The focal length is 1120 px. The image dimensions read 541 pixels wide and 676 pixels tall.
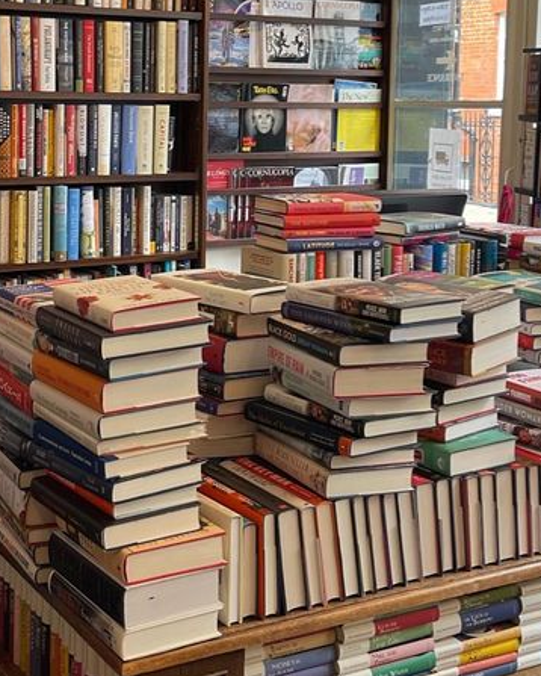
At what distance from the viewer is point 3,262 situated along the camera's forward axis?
3856 mm

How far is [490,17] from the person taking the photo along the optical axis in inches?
180

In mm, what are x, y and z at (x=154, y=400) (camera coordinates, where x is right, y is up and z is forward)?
(-161, -85, 1556)

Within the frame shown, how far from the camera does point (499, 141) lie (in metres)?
4.62

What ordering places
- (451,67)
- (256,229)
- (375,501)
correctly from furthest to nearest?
(451,67) > (256,229) > (375,501)

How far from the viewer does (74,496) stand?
1618 millimetres

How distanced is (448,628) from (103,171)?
2514mm

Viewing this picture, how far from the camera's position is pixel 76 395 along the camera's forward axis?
5.15 ft

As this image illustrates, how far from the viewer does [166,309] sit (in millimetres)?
1547

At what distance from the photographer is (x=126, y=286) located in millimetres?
1682

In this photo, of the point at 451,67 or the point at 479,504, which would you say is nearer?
the point at 479,504

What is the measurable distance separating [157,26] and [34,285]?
2.33 m

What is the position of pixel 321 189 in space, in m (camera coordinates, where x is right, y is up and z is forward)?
(0.22, 0.65, 4.92)

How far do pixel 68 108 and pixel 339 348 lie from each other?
2474 mm

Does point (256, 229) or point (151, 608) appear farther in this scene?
point (256, 229)

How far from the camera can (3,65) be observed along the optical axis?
147 inches

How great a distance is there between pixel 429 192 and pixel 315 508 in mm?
2401

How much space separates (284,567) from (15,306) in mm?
589

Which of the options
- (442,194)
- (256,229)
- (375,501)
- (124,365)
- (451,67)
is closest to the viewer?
(124,365)

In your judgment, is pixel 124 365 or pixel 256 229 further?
pixel 256 229

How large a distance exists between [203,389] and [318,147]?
123 inches

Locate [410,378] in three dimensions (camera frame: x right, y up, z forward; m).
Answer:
(0.22, -0.06, 1.78)

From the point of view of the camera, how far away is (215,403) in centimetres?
193
